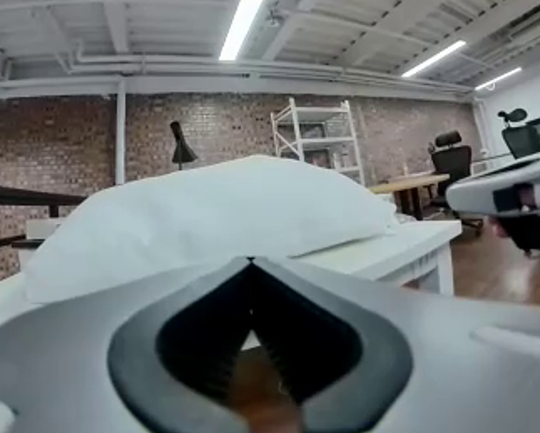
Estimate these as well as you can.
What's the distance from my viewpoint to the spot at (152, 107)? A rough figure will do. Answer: 2.9 metres
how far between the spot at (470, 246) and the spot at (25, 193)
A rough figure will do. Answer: 3.5 metres
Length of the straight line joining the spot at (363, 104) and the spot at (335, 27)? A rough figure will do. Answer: 1.7 metres
